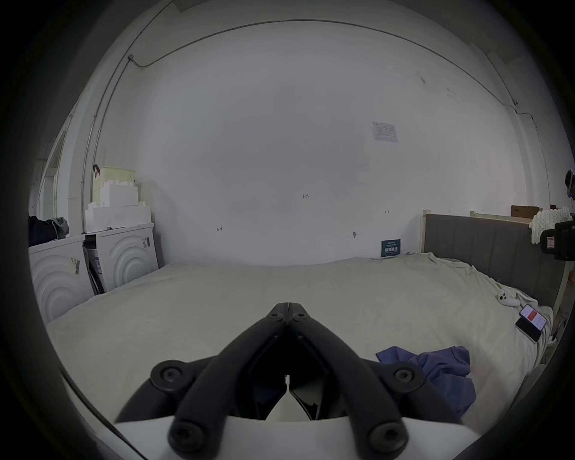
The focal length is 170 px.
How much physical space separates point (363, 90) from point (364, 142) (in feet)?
1.723

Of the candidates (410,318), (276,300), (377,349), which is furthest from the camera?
(276,300)

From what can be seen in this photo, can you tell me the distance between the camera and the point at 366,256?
3.842ft

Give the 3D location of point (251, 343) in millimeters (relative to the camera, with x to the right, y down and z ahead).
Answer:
(-17, 52, 66)

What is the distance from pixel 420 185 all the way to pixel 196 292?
169.9 cm

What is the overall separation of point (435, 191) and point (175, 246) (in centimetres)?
228.4

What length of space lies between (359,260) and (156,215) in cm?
170.0

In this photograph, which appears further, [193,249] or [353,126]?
[193,249]

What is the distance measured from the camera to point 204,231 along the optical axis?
1211 millimetres

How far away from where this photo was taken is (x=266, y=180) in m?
1.143

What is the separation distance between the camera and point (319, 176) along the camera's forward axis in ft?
3.687

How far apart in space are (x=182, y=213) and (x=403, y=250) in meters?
1.807

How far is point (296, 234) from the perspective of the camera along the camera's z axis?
1.176 meters

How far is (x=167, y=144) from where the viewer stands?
1140mm

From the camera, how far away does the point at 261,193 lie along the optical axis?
1156 millimetres

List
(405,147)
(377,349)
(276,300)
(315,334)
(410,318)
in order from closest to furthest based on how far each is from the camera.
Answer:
(315,334), (377,349), (410,318), (276,300), (405,147)

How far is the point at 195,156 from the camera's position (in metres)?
1.144

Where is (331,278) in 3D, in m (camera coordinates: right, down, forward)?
(0.227, 0.249, 0.836)

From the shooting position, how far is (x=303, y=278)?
2.854ft

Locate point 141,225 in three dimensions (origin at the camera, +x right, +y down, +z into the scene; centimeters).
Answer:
(-112.2, -3.9, 98.4)

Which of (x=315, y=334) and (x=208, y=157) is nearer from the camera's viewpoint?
(x=315, y=334)

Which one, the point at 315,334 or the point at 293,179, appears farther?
the point at 293,179

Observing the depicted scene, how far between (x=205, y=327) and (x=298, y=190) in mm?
969
